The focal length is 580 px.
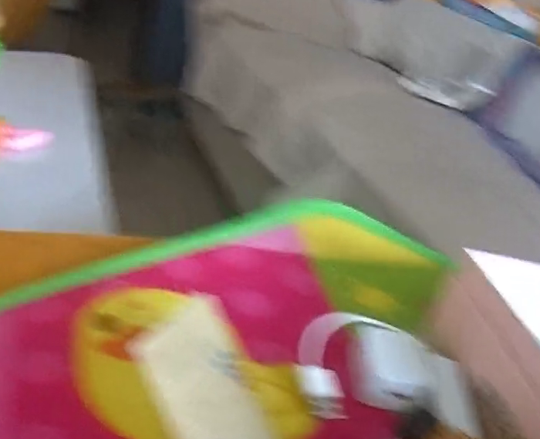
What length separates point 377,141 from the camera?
1099 millimetres

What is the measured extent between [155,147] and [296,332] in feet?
5.333

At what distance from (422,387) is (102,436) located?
6.41 inches

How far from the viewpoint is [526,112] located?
1.338 meters

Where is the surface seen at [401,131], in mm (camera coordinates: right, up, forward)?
(268, 189, 1176)

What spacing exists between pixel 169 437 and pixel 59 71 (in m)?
1.078

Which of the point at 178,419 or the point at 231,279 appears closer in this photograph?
the point at 178,419

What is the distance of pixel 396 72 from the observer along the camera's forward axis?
5.867 feet

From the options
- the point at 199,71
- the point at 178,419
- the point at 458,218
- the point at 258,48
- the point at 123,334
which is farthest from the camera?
the point at 199,71

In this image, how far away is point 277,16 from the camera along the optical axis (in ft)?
6.316

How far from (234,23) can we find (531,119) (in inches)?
39.95

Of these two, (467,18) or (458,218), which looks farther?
(467,18)

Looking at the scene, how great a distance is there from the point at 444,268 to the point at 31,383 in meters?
0.326

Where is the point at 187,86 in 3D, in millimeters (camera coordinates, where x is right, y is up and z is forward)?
(-290, 470, 1981)

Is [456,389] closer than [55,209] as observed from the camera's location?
Yes

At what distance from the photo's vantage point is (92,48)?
115.00 inches

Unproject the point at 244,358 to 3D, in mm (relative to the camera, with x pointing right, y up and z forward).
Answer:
(-14, -72, 297)

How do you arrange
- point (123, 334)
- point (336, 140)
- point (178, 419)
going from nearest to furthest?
point (178, 419) → point (123, 334) → point (336, 140)

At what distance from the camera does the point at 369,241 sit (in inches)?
17.40

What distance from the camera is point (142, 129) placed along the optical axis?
1.908 meters

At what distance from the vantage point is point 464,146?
3.981 ft

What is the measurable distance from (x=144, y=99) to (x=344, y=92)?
782 millimetres

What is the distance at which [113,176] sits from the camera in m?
1.632
